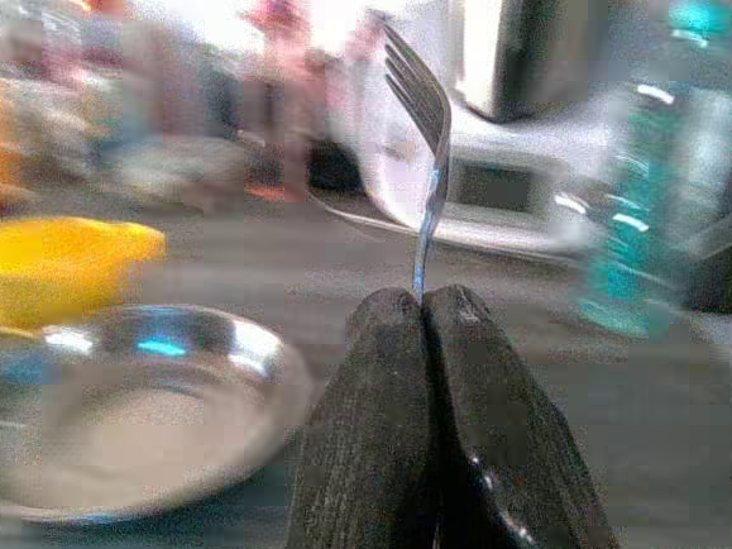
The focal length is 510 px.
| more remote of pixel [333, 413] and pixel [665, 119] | Pixel [665, 119]. |
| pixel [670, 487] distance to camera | 248 mm. |
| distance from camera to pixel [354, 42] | 660 mm. |
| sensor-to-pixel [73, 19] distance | 560 mm. |
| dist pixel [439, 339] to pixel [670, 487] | 241 mm. |
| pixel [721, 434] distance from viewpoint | 292 mm. |
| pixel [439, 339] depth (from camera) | 77 mm. |
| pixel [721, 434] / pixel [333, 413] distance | 319 mm. |
